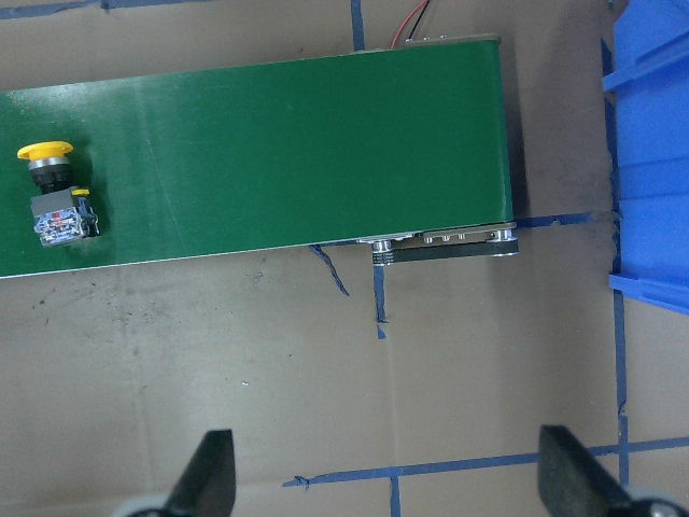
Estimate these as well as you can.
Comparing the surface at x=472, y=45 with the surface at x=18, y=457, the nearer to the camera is the surface at x=472, y=45.
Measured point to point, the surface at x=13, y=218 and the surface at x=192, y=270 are 15.3cm apart.
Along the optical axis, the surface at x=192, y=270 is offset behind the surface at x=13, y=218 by 7.5cm.
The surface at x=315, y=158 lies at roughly 41.3cm from the camera.
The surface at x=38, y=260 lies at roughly 41.5cm from the camera.
